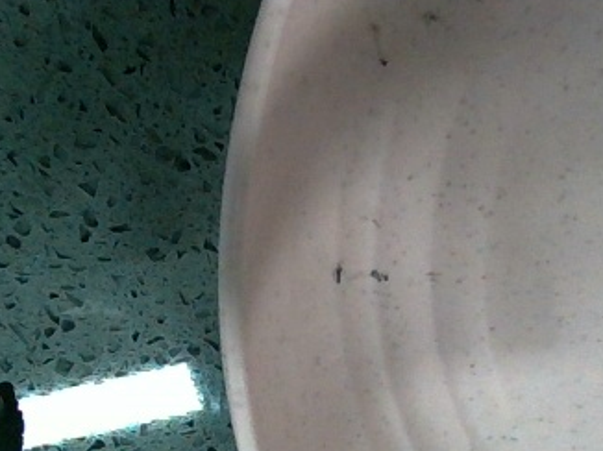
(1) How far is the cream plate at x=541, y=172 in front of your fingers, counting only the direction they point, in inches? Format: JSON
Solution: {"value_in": 1.0}
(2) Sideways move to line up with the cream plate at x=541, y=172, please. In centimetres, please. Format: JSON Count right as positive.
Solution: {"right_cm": 3.4}
